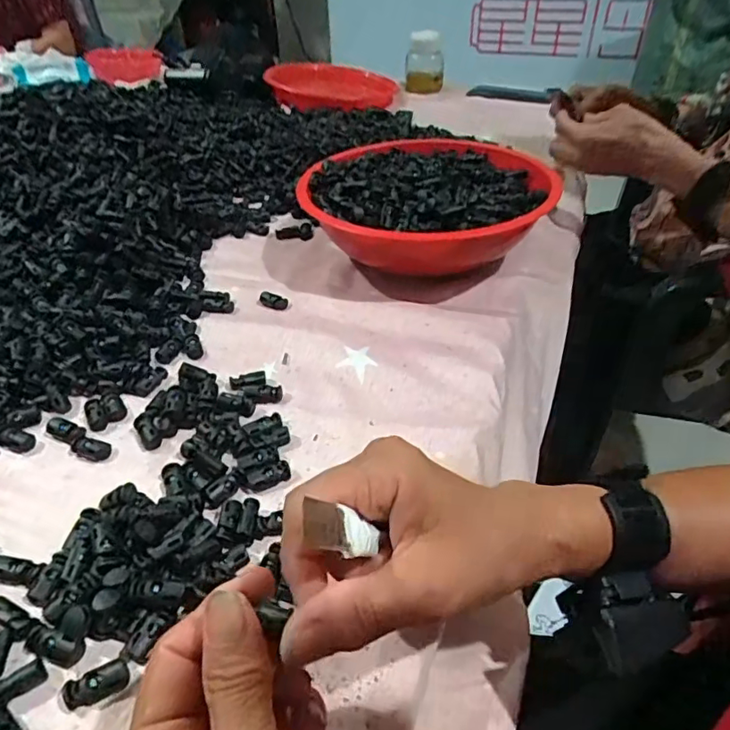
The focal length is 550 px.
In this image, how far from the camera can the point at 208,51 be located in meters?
1.015

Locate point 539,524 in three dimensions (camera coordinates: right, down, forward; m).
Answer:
(0.079, 0.072, 0.249)

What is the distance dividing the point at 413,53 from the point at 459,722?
3.394 ft

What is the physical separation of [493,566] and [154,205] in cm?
50.1

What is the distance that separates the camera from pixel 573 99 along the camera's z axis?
0.658 meters

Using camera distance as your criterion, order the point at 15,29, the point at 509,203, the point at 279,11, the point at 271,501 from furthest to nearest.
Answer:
the point at 279,11, the point at 15,29, the point at 509,203, the point at 271,501

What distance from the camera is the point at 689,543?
11.08 inches

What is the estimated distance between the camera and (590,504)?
0.274 meters

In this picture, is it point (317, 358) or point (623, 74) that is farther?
point (623, 74)

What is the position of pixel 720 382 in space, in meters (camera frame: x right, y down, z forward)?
(0.385, 0.019, 0.599)

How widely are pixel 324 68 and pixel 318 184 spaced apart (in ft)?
2.041

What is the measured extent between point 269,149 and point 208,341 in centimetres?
38.8

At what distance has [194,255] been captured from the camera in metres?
0.574

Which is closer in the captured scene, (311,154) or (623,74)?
(311,154)

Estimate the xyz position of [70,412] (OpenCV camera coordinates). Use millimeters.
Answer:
(-218, 35, 408)

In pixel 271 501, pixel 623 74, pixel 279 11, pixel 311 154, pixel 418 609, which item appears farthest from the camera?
pixel 279 11

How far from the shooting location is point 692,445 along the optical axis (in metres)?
0.684

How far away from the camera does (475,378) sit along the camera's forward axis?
42.0cm

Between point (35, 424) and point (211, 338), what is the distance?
14.4 centimetres

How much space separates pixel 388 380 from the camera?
422 millimetres

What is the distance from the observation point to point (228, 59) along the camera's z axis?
1.038m

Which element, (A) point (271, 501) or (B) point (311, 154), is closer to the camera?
(A) point (271, 501)

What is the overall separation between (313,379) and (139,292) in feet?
0.631
